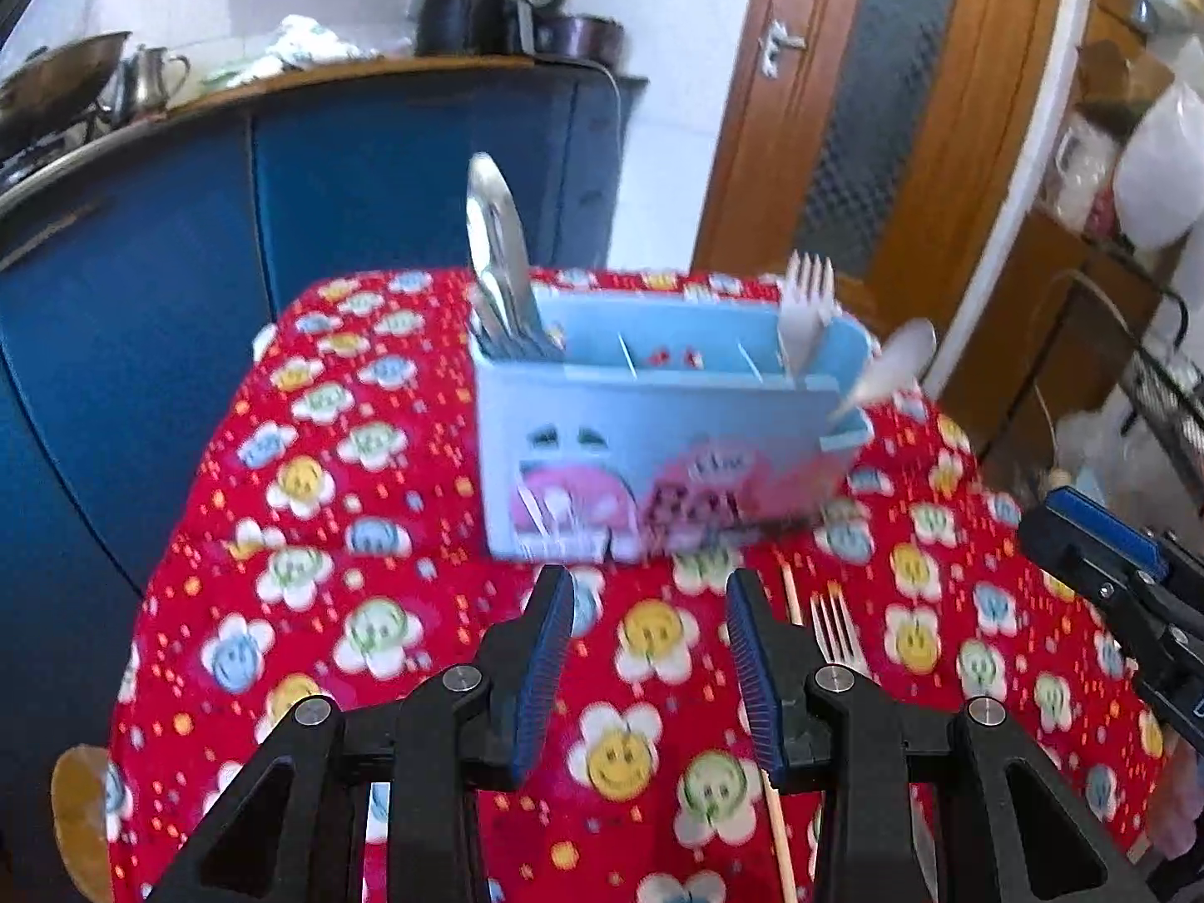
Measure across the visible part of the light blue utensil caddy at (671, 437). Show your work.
Physical size ≈ 12.3 cm
Endpoints: (671, 295), (671, 552)
Size in the image = 552 − 295 = 257 px
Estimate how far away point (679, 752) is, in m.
0.18
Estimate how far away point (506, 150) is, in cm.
89.6
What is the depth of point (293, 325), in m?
0.34
